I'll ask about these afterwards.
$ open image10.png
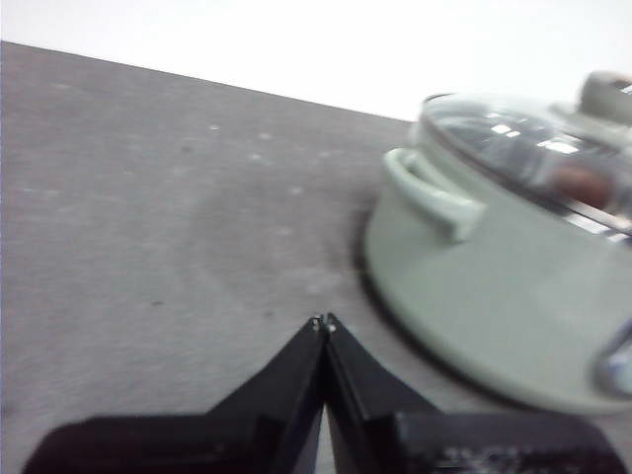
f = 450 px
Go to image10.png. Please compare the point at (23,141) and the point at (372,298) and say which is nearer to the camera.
The point at (372,298)
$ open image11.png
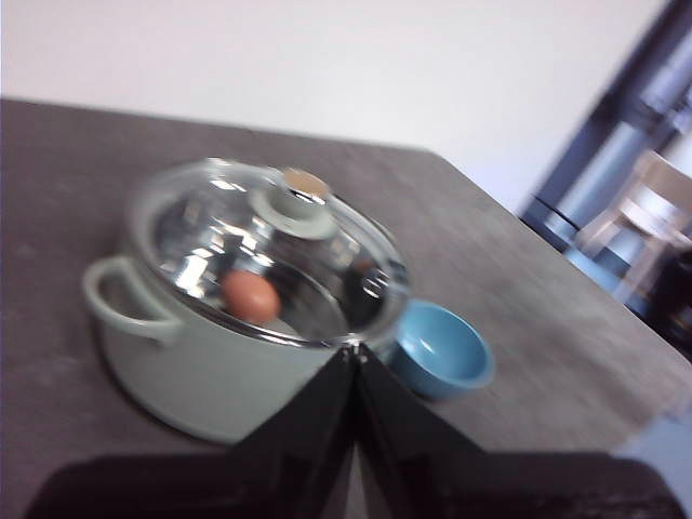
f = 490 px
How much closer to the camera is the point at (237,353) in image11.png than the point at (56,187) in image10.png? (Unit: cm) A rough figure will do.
5 centimeters
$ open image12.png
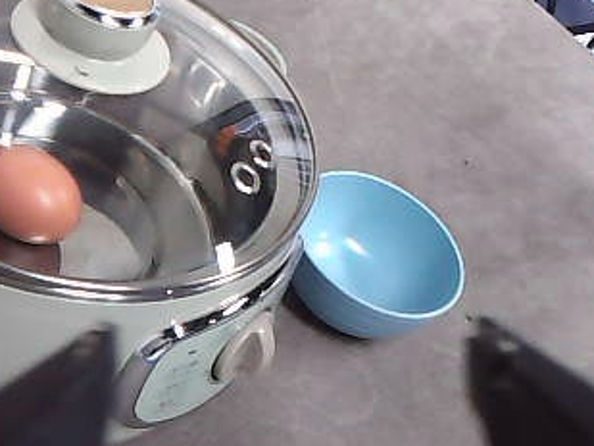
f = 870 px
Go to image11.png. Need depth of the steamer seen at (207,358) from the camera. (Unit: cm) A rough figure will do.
~32 centimeters
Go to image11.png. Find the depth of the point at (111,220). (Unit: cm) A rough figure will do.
~56 centimeters
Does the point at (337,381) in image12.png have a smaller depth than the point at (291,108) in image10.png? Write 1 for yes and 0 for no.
1
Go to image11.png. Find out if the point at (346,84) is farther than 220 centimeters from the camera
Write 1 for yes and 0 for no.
0
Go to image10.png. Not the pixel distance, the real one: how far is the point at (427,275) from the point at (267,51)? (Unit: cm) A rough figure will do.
~57 centimeters
